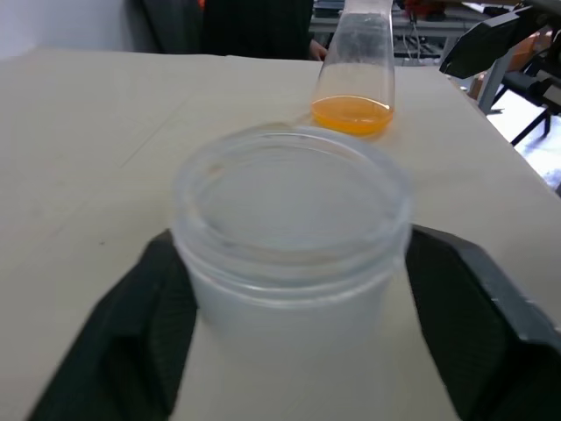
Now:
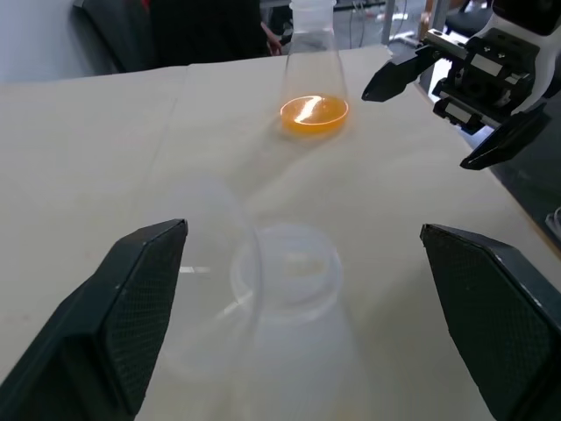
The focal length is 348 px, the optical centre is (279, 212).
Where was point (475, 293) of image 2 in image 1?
on the gripper
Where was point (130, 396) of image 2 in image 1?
on the gripper
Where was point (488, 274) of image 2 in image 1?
on the gripper
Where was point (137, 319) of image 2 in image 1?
on the gripper
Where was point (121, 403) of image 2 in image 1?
on the gripper
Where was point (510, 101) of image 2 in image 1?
out of view
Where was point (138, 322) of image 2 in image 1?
on the gripper
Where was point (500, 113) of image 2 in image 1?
out of view
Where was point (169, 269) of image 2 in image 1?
on the gripper
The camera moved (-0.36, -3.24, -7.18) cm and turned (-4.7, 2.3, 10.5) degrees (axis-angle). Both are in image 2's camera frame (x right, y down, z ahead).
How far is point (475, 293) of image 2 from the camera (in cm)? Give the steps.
Same point in image 1: it moves with the camera, so can't triangulate
Depth by eye: about 7.5 cm
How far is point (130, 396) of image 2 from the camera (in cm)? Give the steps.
Same point in image 1: it moves with the camera, so can't triangulate
Depth by eye: about 6.5 cm
